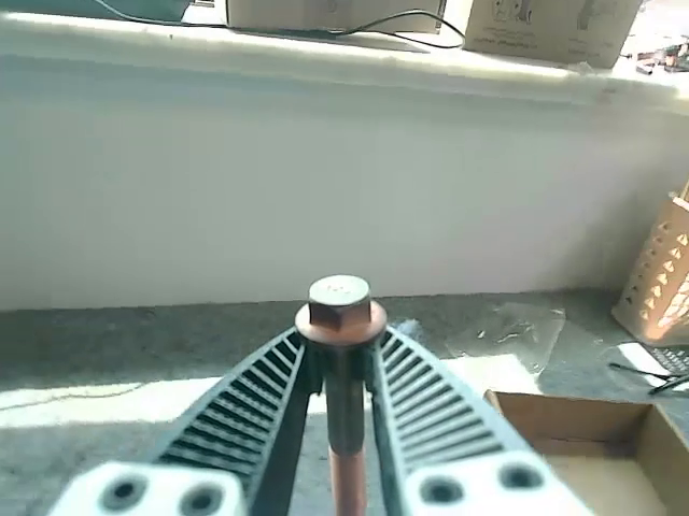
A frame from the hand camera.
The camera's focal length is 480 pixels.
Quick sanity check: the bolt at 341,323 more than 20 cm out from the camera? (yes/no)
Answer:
no
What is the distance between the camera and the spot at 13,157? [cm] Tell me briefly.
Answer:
The depth of the spot at 13,157 is 39.5 cm.
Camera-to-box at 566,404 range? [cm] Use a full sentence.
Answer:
The box at 566,404 lies at roughly 39.4 cm from the camera.
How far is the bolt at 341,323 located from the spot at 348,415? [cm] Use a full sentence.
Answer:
A string stretched from the bolt at 341,323 to the spot at 348,415 would measure 2.9 cm.
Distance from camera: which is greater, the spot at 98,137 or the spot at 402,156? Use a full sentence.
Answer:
Comparing the spot at 402,156 and the spot at 98,137, the more distant object is the spot at 402,156.
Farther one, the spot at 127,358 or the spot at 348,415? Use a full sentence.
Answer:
Between the spot at 127,358 and the spot at 348,415, the greater distance from the camera belongs to the spot at 127,358.
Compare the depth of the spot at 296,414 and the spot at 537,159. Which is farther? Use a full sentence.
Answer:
Between the spot at 537,159 and the spot at 296,414, the one that lies farther from the camera is the spot at 537,159.
